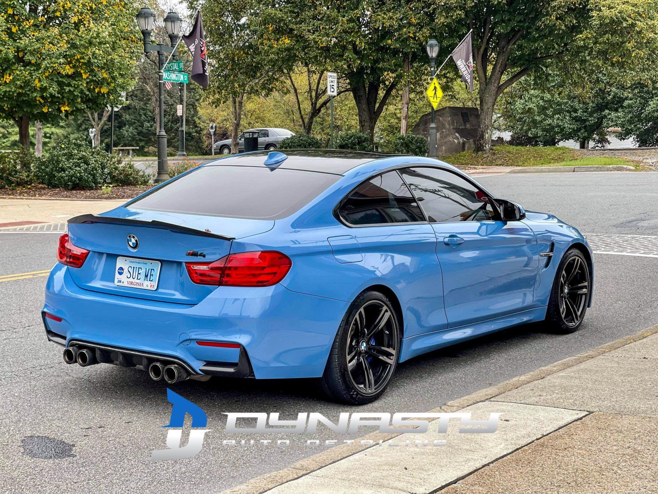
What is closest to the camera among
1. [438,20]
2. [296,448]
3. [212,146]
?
[296,448]

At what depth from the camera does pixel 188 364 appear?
14.2ft

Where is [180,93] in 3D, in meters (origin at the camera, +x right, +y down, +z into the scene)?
(-9.85, -10.14, 52.62)

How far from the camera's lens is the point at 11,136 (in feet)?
211

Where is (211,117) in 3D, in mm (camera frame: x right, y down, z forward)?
(-9507, -10509, 64500)

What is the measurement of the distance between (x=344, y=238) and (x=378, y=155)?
4.02 ft

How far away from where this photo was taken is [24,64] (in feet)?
76.0

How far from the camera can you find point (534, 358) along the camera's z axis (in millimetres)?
6109

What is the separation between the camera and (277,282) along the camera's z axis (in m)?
4.33

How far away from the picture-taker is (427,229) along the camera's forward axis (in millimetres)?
5406

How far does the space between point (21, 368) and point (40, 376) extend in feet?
0.85

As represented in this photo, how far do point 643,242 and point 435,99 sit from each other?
658 inches

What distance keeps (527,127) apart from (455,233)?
167ft

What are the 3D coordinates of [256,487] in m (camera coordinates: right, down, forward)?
(-0.32, 1.04, 3.44)

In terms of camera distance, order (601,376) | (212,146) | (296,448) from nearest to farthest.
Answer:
1. (296,448)
2. (601,376)
3. (212,146)

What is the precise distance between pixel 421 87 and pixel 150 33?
24.9m

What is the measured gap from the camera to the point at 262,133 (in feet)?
160

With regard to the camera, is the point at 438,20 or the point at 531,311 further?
the point at 438,20

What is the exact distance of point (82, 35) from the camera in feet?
75.9

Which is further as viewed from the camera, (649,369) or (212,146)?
(212,146)

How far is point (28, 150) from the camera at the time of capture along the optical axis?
940 inches

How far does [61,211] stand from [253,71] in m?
21.2

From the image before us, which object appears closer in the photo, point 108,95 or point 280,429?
point 280,429
